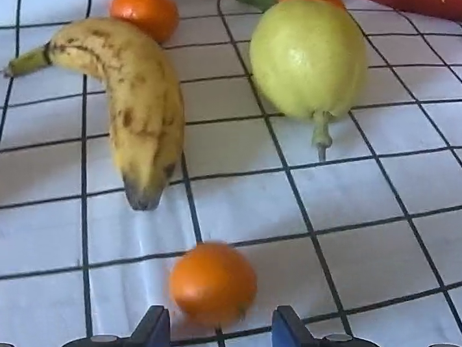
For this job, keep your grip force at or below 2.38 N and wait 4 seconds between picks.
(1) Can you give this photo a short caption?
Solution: Fruit laid out beneath a gripper
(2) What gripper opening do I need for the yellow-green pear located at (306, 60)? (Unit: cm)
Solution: The width of the yellow-green pear located at (306, 60) is 6.2 centimeters.
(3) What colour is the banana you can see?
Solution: The banana is yellow with brown spots.
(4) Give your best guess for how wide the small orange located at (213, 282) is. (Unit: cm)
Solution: Edge to edge, the small orange located at (213, 282) spans 2.9 centimeters.
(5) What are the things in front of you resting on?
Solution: A white cloth with dark grid lines
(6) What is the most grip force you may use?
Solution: 2.38 N
